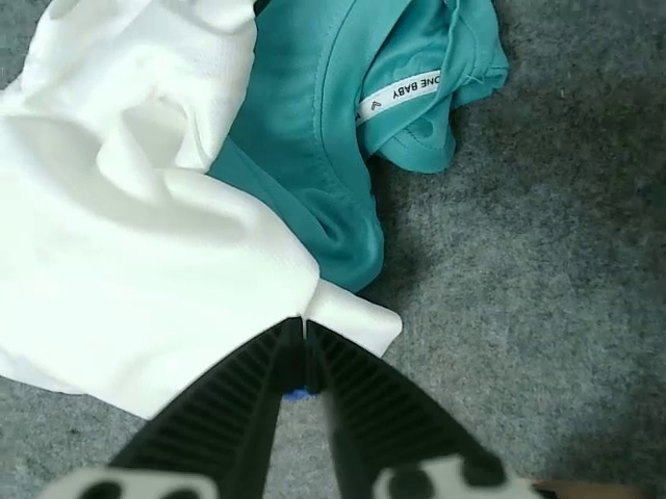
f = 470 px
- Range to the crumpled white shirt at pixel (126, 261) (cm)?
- Around 16.1 cm
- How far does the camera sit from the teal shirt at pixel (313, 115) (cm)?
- Around 21.2 cm
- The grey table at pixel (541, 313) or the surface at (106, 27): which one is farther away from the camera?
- The grey table at pixel (541, 313)
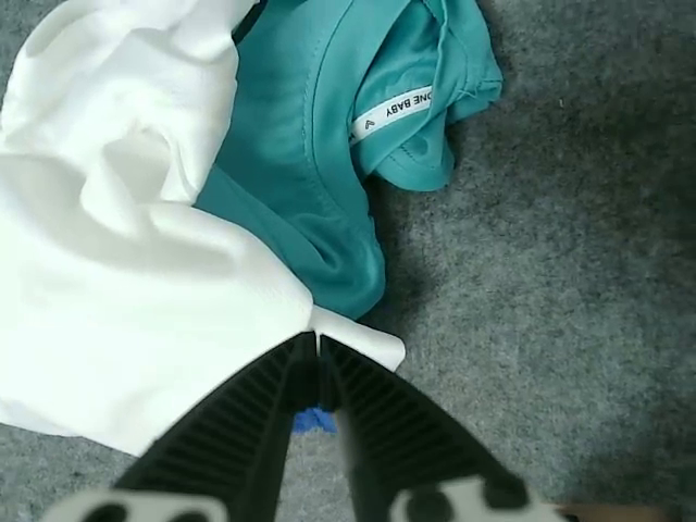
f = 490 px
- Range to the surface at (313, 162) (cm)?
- Around 22.2 cm
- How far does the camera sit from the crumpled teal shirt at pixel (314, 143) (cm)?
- Around 21.8 cm
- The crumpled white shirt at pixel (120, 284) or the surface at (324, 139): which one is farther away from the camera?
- The surface at (324, 139)
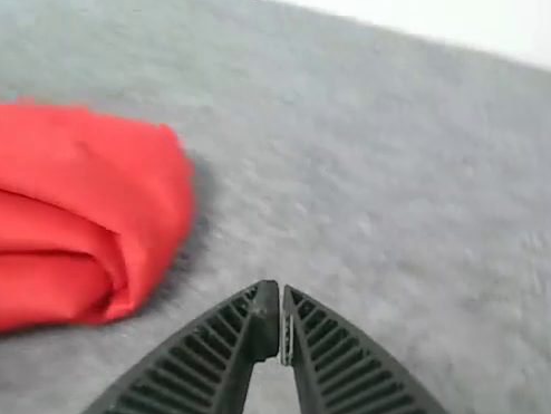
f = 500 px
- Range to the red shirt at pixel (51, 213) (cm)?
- Around 23.5 cm
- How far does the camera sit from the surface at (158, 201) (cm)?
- Around 24.6 cm
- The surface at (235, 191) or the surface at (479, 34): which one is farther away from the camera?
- The surface at (479, 34)
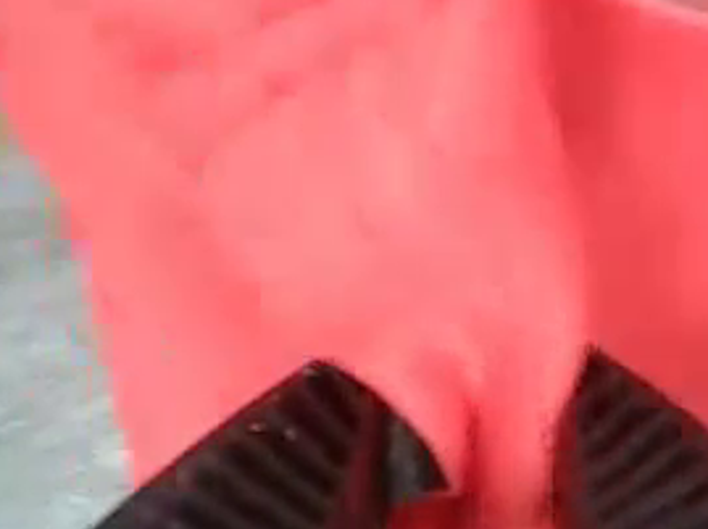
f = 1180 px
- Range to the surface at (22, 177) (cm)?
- Around 15.1 cm
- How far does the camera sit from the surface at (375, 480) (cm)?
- Around 11.5 cm
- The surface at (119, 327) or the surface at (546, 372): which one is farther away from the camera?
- The surface at (119, 327)
